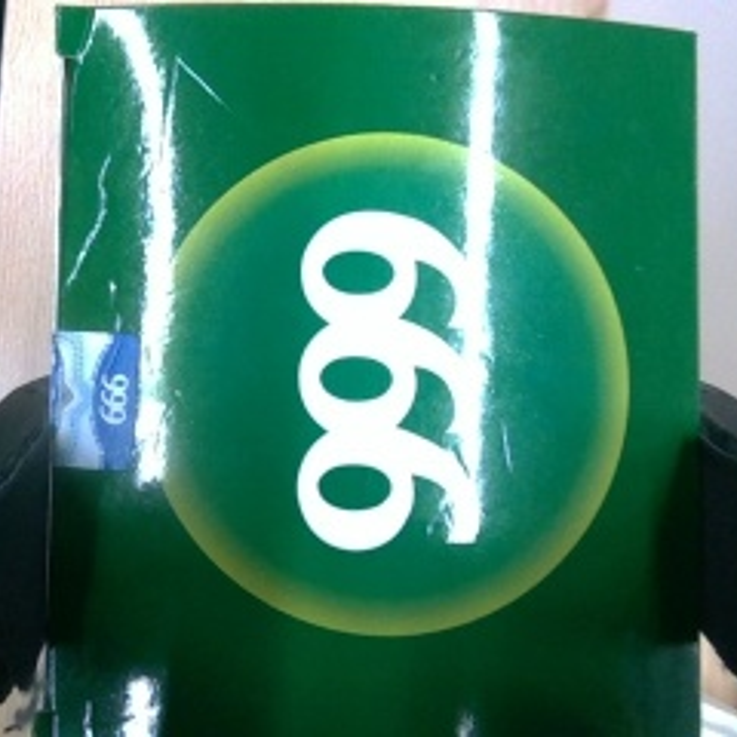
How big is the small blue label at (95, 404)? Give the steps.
Real span ≈ 1.5 cm
Endpoints: (95, 333), (95, 468)
Span in pixels = 468 − 333 = 135 px
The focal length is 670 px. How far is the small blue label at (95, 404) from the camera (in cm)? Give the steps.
Depth = focal length × real span ÷ span in pixels = 670 × 1.5 ÷ 135 = 7.4 cm
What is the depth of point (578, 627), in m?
0.077
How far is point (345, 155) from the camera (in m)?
0.077
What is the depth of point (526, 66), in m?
0.078
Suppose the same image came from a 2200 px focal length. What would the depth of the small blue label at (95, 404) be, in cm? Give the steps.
Depth = focal length × real span ÷ span in pixels = 2200 × 1.5 ÷ 135 = 24.4 cm
